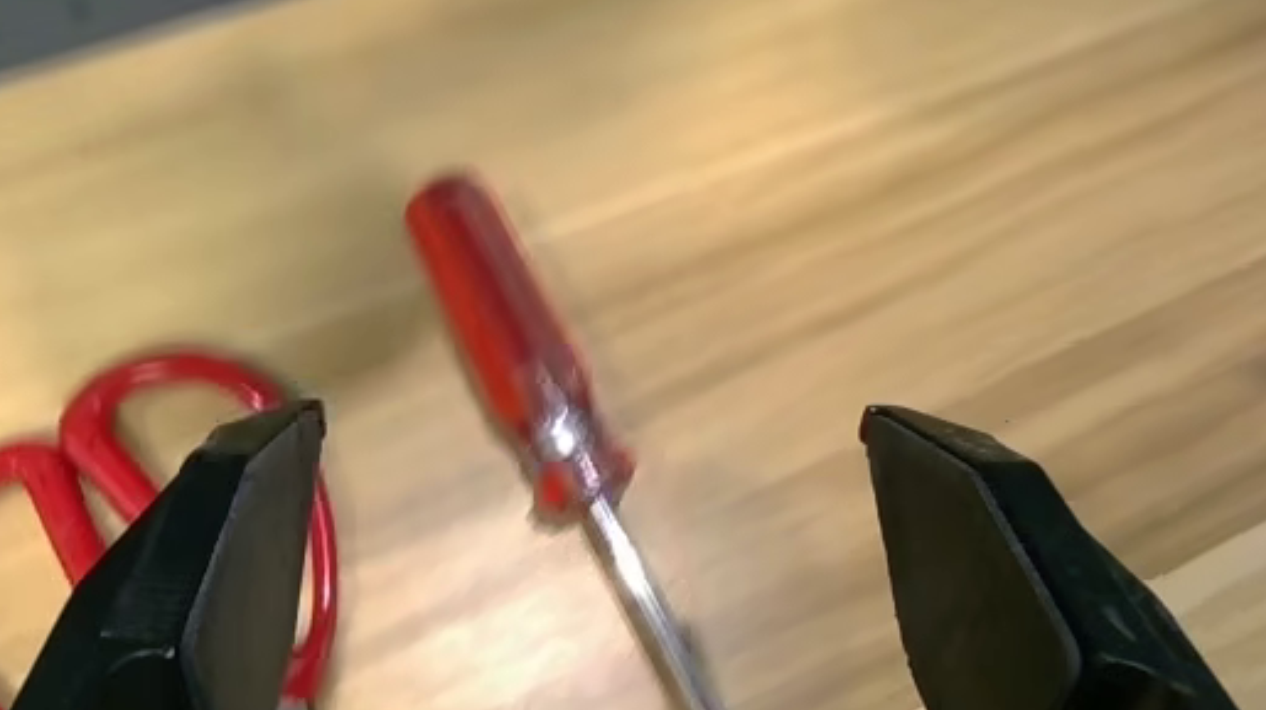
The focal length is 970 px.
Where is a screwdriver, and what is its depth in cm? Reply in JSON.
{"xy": [519, 357], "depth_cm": 21.2}
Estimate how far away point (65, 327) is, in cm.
22.7
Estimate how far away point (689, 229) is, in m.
0.244
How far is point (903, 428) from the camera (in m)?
0.113
